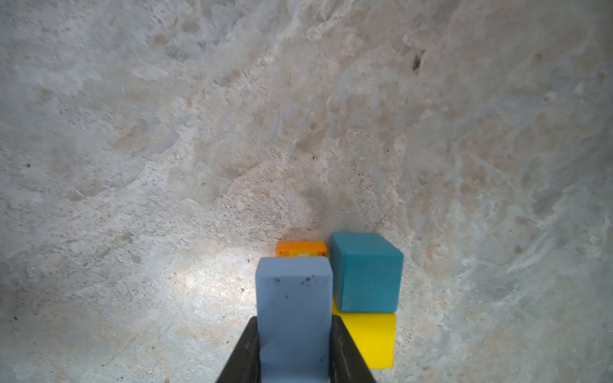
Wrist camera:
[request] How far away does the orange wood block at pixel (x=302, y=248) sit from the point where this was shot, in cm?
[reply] 11.9 cm.
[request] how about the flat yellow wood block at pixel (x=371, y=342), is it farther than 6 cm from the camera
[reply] Yes.
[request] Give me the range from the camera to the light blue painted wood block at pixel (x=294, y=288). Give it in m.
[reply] 0.081 m.
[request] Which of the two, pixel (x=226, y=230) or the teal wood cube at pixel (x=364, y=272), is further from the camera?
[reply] Pixel (x=226, y=230).
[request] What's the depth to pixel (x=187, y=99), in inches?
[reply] 4.5 in.
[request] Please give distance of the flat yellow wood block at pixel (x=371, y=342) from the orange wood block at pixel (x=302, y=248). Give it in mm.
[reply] 56 mm.
